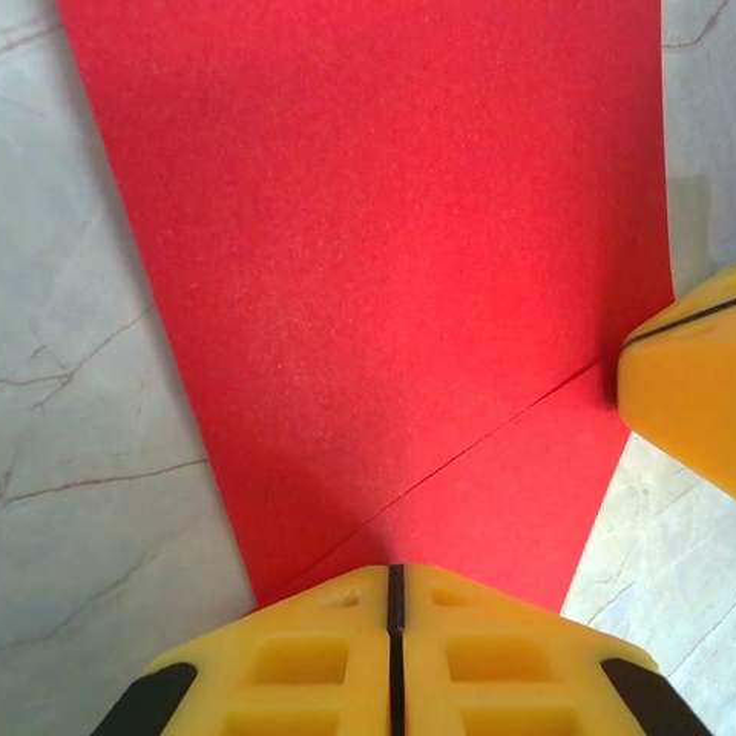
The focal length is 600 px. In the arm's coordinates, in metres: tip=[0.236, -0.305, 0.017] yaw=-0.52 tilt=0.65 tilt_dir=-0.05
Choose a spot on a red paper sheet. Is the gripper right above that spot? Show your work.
Red paper sheet: at (393, 200)
Where the gripper would land: (386, 591)
Gap right in the picture ≈ -0.001 m
Gap up in the picture ≈ 0.060 m
Picture right, in the arm's axes = (cos(yaw), sin(yaw)) = (cos(-0.52), sin(-0.52)) = (0.868, -0.497)
Picture up, in the arm's axes = (-sin(yaw), cos(yaw)) = (0.497, 0.868)
Move = gap right × picture right + gap up × picture up = -0.001 × (0.868, -0.497) + 0.060 × (0.497, 0.868) = (0.029, 0.053) m
New position = tip + move = (0.236, -0.305) + (0.029, 0.053) = (0.265, -0.252) m
Length of the move = √(0.029² + 0.053²) = 0.060 m
Lined up (within 0.02 m)? 0.060 ≥ 0.02, so no
